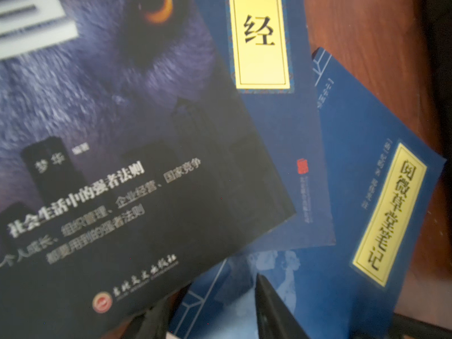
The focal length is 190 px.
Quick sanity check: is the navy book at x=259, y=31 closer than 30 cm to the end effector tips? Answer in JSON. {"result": true}
